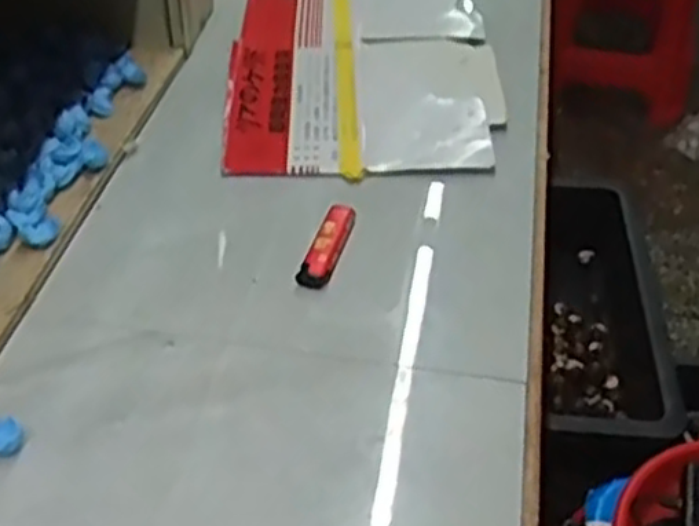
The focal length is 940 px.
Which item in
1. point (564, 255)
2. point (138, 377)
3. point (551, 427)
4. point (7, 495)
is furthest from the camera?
point (564, 255)

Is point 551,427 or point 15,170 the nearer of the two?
point 15,170

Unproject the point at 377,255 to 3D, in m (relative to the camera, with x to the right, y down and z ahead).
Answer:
(0.018, -0.005, 0.614)

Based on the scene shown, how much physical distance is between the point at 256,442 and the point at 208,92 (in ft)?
1.136

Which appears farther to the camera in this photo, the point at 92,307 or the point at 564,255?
the point at 564,255

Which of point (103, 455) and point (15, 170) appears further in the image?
point (15, 170)

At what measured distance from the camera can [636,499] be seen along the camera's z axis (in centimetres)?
78.0

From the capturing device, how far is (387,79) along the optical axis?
2.566 feet

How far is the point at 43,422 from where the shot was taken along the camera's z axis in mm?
521

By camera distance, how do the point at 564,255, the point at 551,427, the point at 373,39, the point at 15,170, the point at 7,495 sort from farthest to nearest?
the point at 564,255
the point at 551,427
the point at 373,39
the point at 15,170
the point at 7,495

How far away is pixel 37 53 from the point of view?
77.2cm

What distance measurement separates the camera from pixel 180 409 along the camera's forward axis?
52.7cm

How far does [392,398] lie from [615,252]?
2.181 ft

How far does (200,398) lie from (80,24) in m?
0.391

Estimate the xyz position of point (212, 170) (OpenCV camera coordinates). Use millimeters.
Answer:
(-101, -69, 689)

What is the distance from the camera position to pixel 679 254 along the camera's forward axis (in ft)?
5.516

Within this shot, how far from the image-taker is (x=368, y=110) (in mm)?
753

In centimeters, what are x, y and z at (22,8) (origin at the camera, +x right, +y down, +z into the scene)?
(-26.7, -20.7, 75.5)

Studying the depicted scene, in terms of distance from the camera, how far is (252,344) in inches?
22.21

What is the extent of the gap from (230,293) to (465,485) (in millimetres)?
195

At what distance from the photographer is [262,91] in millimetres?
757

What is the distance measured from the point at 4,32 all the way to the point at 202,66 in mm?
163

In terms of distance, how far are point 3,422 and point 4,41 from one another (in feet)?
1.246
